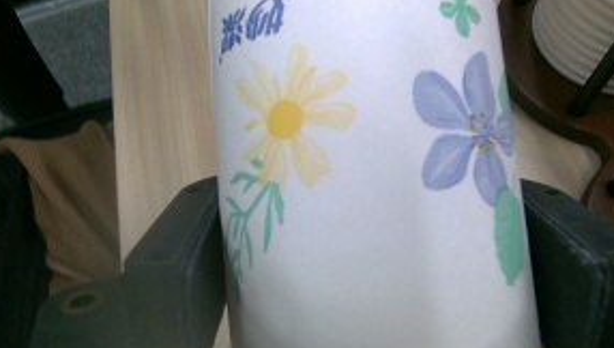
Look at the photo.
Query: Pick the nearer of the spot at pixel (314,336) and the spot at pixel (7,87). Format: JSON
Result: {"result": "spot at pixel (314,336)"}
Query: What distance separates the spot at pixel (170,35) from the camera? Give it in centimetres. Format: JSON
Result: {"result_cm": 25.6}
Query: Farther one, the spot at pixel (123,84) or the spot at pixel (282,129)? Format: JSON
Result: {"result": "spot at pixel (123,84)"}
Query: From this vantage point, how far off is the spot at pixel (469,228)? Give it in centimetres. Format: JSON
Result: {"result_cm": 5.7}
Query: Find the depth of the spot at pixel (104,7). Give it in centimetres. Format: JSON
Result: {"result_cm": 122.9}
